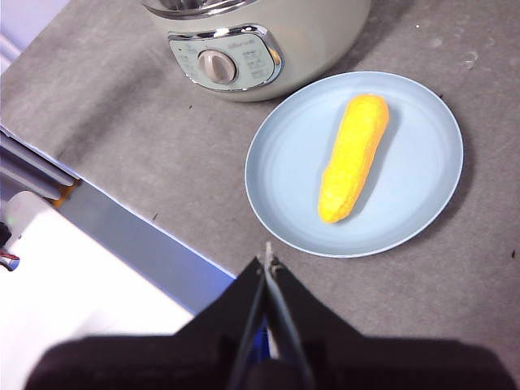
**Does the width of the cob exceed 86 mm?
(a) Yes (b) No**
b

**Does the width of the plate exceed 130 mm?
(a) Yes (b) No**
a

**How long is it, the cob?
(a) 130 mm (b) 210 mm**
a

